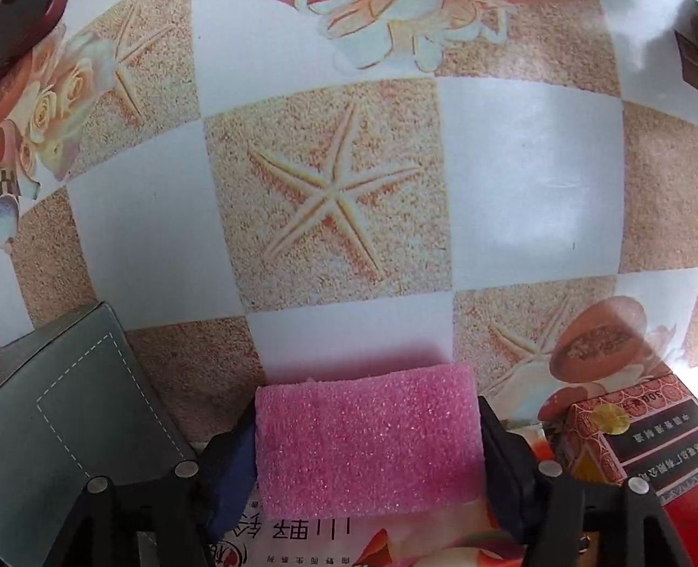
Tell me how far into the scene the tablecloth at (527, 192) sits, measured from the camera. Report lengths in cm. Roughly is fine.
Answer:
8 cm
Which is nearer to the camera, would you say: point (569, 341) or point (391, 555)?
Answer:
point (391, 555)
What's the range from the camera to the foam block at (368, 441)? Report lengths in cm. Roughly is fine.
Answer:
8 cm
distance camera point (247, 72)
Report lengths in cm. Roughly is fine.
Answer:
8 cm
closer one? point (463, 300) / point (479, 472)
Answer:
point (479, 472)
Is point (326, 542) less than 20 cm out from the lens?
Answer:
yes
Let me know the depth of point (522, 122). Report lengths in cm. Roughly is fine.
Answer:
8 cm
